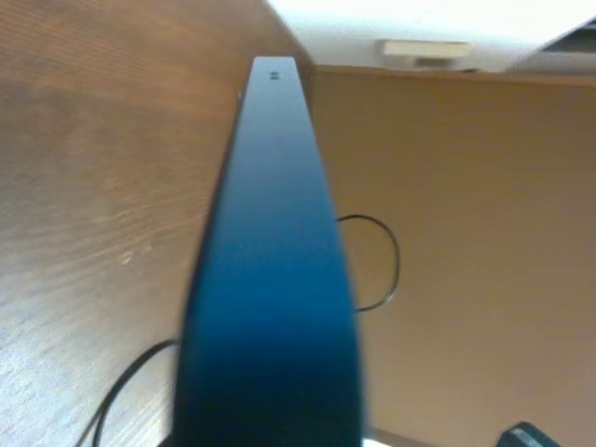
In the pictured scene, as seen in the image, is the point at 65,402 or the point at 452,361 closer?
the point at 65,402

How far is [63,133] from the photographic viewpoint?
200 millimetres

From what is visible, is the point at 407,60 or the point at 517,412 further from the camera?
the point at 517,412

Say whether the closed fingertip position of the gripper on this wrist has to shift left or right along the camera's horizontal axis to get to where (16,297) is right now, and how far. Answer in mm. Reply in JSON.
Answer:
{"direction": "left", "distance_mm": 128}

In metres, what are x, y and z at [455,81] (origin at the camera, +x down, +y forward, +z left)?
(-0.285, 0.824, -0.313)

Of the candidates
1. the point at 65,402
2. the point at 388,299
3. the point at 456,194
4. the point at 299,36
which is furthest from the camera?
the point at 388,299

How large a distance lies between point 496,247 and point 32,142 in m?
0.849

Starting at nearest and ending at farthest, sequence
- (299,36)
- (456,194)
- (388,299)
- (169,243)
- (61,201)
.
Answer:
(61,201) → (169,243) → (299,36) → (456,194) → (388,299)

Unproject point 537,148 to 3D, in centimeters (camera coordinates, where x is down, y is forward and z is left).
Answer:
(-14.5, 80.3, -46.1)

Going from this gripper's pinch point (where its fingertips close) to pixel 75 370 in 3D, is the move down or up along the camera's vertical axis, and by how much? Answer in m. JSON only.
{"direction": "down", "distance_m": 0.054}

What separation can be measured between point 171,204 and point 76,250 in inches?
4.28

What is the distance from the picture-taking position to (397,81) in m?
0.850

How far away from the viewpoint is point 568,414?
2.815 ft

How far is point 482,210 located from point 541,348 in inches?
12.16

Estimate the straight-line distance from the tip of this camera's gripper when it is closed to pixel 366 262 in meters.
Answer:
0.835

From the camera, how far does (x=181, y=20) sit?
0.296 m

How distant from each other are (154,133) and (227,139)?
141 mm

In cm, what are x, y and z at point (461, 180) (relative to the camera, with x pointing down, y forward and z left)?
(-8.7, 84.1, -33.2)

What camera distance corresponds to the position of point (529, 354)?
855 millimetres

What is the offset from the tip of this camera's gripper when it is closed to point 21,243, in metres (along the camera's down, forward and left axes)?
(-0.024, 0.088, 0.124)

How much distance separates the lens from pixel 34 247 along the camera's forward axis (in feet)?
0.625

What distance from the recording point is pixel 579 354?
83.5cm

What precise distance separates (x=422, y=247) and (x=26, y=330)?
792 mm

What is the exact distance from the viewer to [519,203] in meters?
0.822

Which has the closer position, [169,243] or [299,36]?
[169,243]

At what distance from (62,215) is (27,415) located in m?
0.106

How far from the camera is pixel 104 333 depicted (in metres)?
0.257
